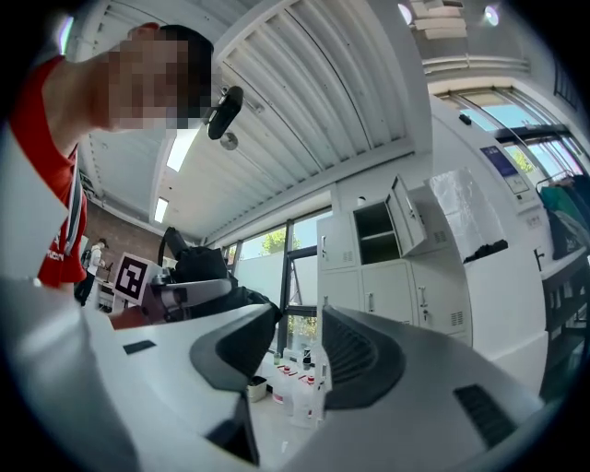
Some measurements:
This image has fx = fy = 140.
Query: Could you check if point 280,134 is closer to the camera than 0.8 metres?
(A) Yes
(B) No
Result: (B)
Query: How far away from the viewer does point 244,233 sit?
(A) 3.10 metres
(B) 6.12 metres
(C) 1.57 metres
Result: (A)
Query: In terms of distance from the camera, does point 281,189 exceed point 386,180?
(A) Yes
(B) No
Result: (A)
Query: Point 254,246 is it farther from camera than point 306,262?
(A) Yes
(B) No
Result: (A)
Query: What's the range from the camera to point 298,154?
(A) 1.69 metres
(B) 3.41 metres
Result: (A)
